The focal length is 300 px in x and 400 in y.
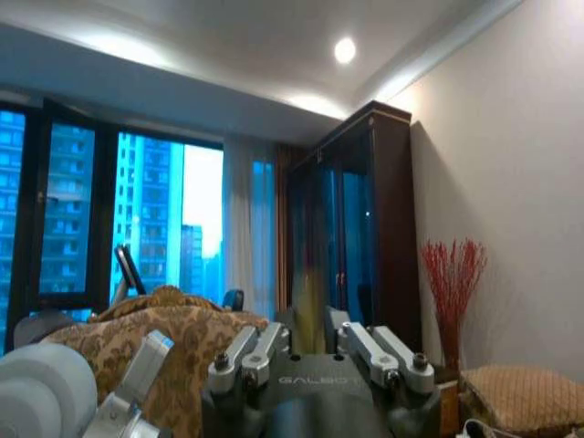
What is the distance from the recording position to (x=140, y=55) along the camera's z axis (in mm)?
1828

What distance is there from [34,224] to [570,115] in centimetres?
322.5

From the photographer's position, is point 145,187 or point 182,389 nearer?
point 182,389

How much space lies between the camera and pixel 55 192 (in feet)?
7.375

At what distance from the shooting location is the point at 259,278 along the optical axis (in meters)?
2.765

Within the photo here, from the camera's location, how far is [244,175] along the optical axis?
9.256 ft

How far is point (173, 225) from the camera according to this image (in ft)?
8.660

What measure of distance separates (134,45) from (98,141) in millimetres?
923

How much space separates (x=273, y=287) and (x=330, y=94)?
4.597 feet

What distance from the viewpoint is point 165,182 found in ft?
8.708

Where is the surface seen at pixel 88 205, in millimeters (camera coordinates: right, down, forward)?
(-1651, -106, 2344)

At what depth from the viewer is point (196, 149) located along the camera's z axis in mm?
2770

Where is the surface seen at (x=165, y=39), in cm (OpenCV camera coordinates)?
(-84.0, -89.2, 190.2)

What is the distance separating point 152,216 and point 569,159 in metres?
2.756

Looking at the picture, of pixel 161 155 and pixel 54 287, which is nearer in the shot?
pixel 54 287

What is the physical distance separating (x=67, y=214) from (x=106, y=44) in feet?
3.710

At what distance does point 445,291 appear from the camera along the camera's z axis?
1.518 metres

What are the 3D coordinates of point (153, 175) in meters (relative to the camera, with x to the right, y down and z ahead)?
(-1.256, -0.319, 2.611)

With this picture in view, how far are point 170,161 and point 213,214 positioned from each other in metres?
0.525

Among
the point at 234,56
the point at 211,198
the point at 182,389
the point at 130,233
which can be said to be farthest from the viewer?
the point at 211,198

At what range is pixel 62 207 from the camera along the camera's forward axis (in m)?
2.272

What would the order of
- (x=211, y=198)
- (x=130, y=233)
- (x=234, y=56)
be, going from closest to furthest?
(x=234, y=56), (x=130, y=233), (x=211, y=198)

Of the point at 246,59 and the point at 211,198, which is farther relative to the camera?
the point at 211,198
